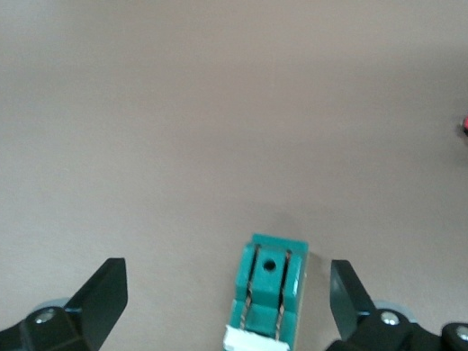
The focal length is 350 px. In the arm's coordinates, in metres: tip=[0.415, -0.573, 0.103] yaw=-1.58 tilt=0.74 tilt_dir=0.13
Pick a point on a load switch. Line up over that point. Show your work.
Load switch: pixel (265, 306)
Where the gripper would land: (251, 314)
Gap right in the image: about 0.010 m
Gap up in the image: about 0.005 m
Image right, in the arm's axes = (cos(yaw), sin(yaw)) = (cos(-1.58), sin(-1.58)) = (-0.009, -1.000)
Image up, in the arm's axes = (-sin(yaw), cos(yaw)) = (1.000, -0.009)
Move = gap right * image right + gap up * image up = 0.010 * (-0.009, -1.000) + 0.005 * (1.000, -0.009) = (0.005, -0.010) m
New position = tip + move = (0.415, -0.573) + (0.005, -0.010) = (0.420, -0.583) m
Length of the move = sqrt(0.005^2 + (-0.010)^2) = 0.011 m
Lined up to begin with (within 0.02 m)? 0.011 < 0.02, so yes
